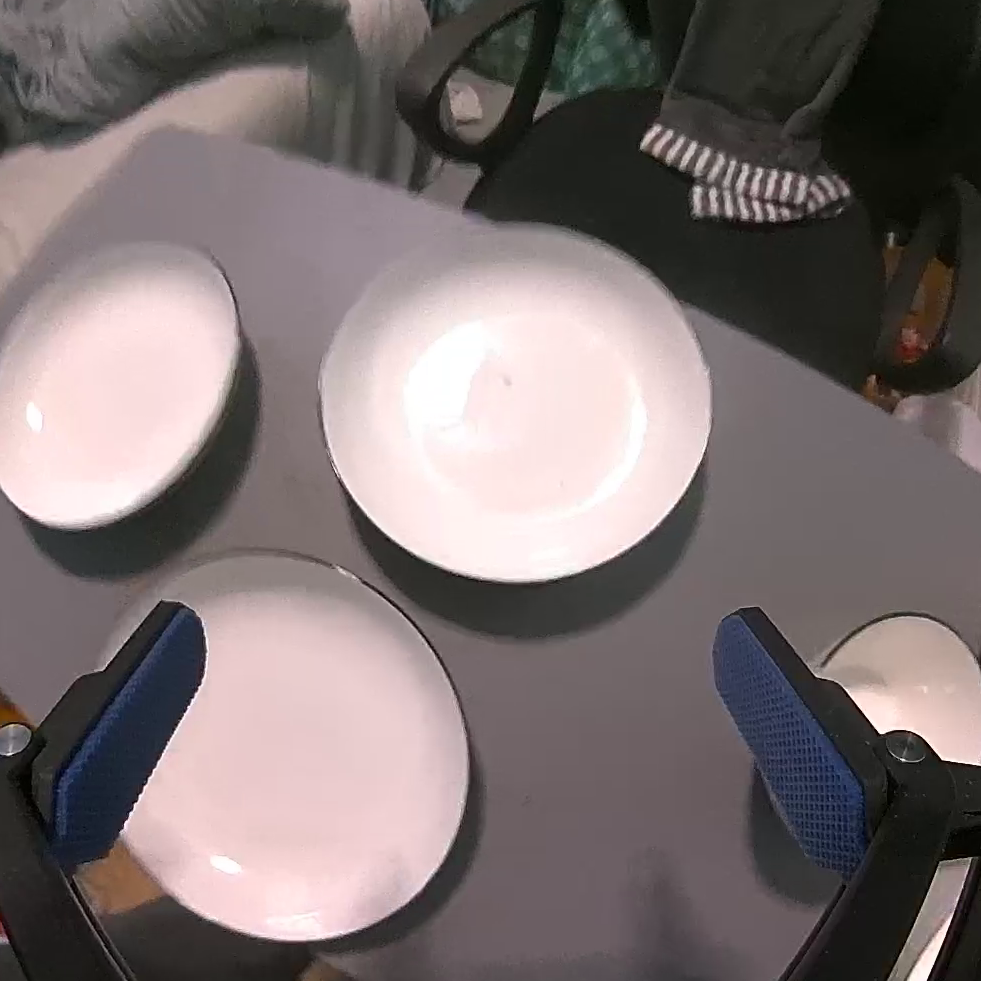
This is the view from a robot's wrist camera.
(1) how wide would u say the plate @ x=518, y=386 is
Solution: about 17.0 cm
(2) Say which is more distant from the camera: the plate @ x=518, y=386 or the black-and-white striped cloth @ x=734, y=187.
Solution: the black-and-white striped cloth
